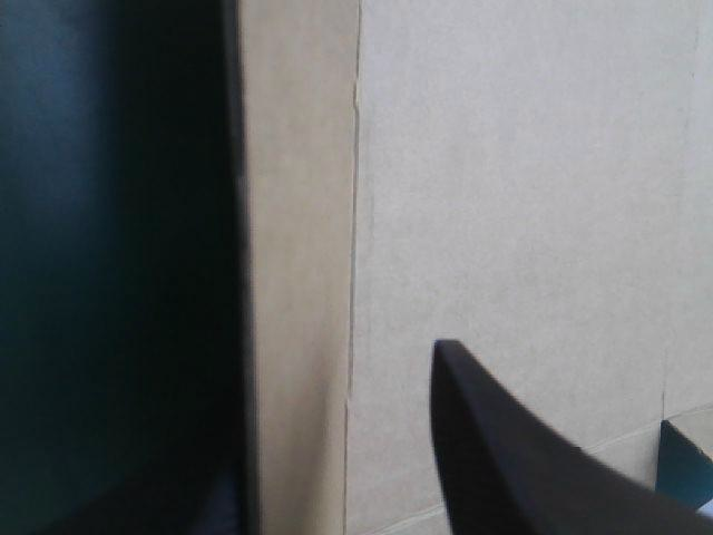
Comparing the spot at pixel (65, 172) and the board near (501, 201), the more distant object is the board near (501, 201).
The spot at pixel (709, 324) appears at a camera distance of 31 cm.
Checking the spot at pixel (135, 69) against the spot at pixel (206, 467), the one with less depth is the spot at pixel (206, 467).
The spot at pixel (486, 78) is at a depth of 21 cm.
In camera coordinates, the spot at pixel (185, 17) has a depth of 15 cm.
The 3D distance between the spot at pixel (135, 69) and the board near (501, 201) comes to 14 cm.
